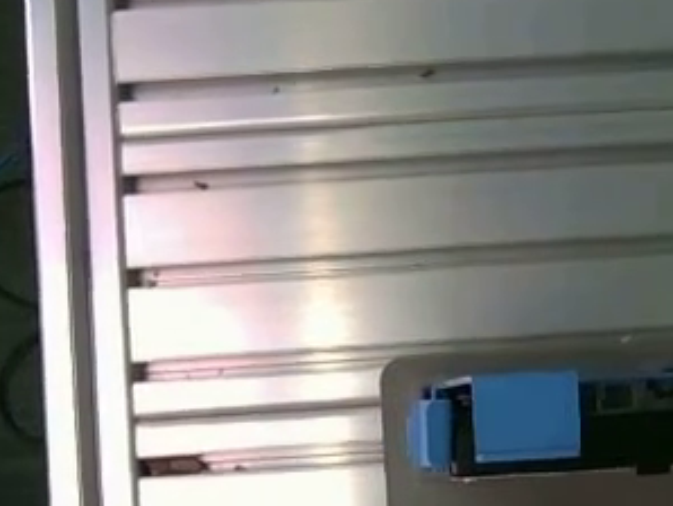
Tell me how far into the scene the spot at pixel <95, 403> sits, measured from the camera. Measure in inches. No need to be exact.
Close to 15 inches.
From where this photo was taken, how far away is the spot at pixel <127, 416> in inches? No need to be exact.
It's about 15 inches away.
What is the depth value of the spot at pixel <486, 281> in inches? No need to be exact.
Approximately 15 inches.
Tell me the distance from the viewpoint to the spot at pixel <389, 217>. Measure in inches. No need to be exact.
I'd estimate 15 inches.
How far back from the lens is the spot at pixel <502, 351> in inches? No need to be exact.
The spot at pixel <502, 351> sits about 15 inches away.
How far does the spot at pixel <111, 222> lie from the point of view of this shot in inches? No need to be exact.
Roughly 16 inches.
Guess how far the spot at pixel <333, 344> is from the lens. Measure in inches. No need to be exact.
Approximately 15 inches.
